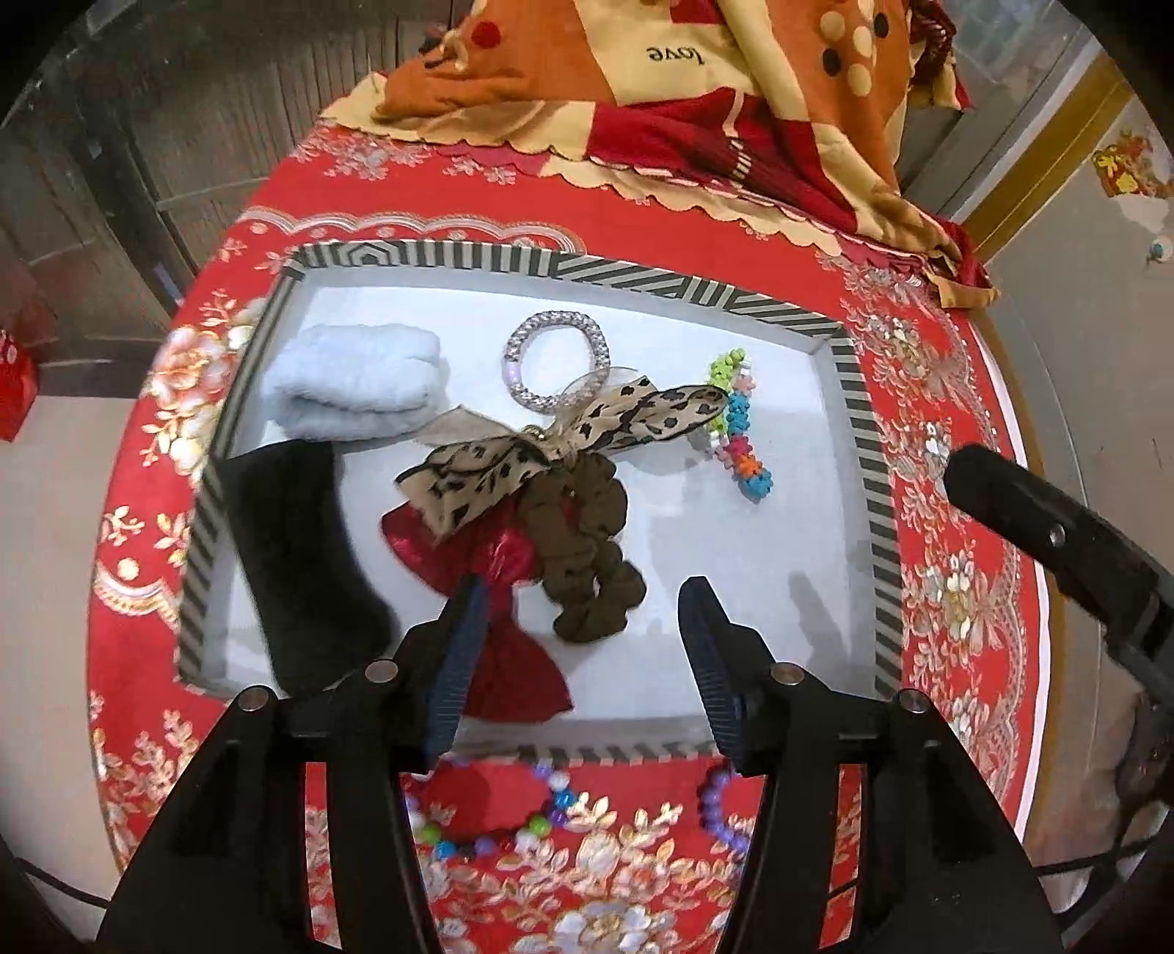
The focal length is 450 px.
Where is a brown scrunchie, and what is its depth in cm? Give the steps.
Position in the image: (580, 558)
Opposite edges: (560, 467), (613, 634)
Size in the image = sqrt((613 - 560)^2 + (634 - 467)^2) = 175 px
Real size: about 7.2 cm
Distance = focal length * real size / size in the image = 450 * 7.2 / 175 = 18.5 cm
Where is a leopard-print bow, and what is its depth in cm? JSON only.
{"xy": [478, 461], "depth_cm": 14.9}
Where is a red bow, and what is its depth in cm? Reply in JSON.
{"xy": [515, 684], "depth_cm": 16.1}
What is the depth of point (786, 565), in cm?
21.4
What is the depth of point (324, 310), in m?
0.215
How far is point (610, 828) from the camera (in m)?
0.160
